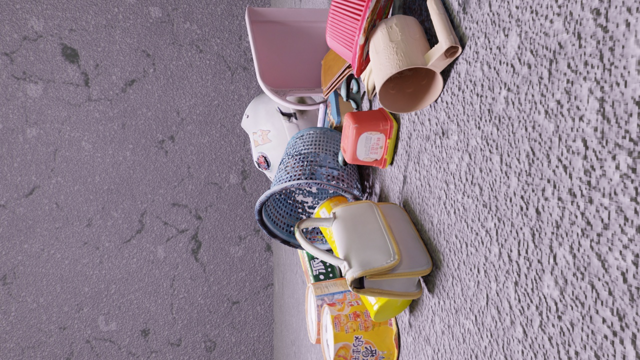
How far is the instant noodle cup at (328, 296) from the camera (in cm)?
95.1
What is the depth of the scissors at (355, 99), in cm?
83.2
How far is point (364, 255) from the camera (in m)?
0.628
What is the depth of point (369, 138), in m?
0.729
